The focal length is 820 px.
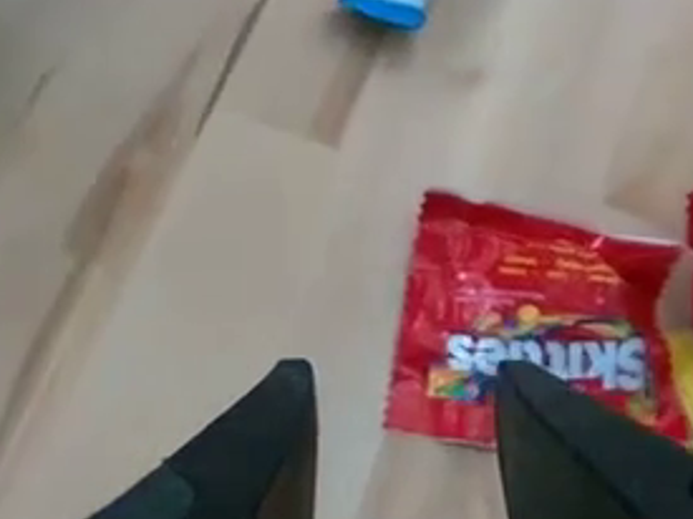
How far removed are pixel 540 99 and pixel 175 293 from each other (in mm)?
139

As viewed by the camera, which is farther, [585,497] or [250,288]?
[250,288]

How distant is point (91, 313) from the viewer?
0.779 feet

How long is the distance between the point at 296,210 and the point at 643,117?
0.410 feet

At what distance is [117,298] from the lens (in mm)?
240

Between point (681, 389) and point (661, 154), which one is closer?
point (681, 389)

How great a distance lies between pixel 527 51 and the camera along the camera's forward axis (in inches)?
11.33

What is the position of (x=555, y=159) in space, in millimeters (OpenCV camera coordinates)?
(69, -33, 271)

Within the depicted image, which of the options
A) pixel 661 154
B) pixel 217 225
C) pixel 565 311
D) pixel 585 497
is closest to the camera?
pixel 585 497

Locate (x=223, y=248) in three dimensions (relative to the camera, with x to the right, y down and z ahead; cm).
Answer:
(-3.8, -0.3, 24.9)

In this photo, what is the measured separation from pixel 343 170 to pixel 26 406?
118 millimetres

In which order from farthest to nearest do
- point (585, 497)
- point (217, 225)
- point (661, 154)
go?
point (661, 154) > point (217, 225) > point (585, 497)

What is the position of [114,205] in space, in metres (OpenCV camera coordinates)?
(-0.072, -0.017, 0.252)

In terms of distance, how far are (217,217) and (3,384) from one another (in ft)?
0.256

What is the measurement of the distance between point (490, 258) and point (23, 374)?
137 mm

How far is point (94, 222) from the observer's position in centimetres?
24.8

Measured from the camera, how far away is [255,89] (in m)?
0.273

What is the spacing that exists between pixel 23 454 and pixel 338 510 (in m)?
0.087

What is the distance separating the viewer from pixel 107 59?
10.74 inches

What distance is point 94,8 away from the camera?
0.920 feet

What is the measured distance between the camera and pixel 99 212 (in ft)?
0.821

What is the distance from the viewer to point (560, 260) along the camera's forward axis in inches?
9.22
